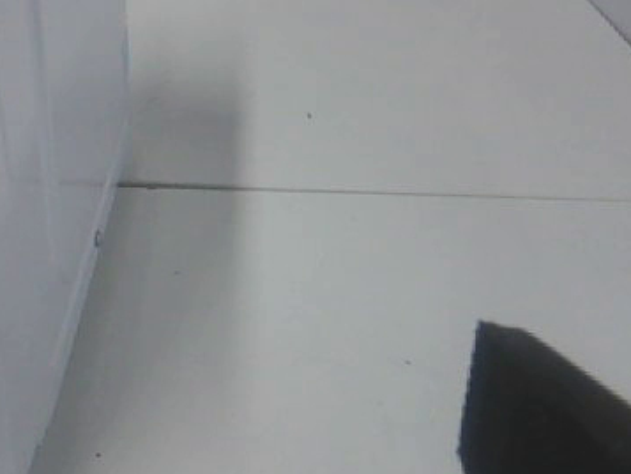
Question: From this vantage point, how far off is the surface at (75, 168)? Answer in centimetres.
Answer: 38.2 centimetres

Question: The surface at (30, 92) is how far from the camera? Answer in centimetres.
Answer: 29.7 centimetres

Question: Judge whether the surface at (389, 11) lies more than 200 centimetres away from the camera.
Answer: No

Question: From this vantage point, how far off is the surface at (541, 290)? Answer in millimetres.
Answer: 491 millimetres

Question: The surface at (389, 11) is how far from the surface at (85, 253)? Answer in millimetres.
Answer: 505 millimetres

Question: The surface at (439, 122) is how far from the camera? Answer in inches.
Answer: 25.4 inches

